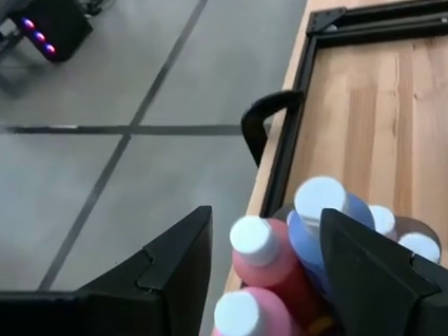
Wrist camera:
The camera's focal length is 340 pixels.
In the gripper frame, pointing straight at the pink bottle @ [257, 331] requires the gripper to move down.
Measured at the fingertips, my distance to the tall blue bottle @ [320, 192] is 0.078 m.
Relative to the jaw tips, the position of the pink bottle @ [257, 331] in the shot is lower.
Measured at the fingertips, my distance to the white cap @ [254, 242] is 0.106 m.
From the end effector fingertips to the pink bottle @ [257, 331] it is 0.101 m.
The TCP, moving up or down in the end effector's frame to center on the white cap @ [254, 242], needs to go 0.060 m down.
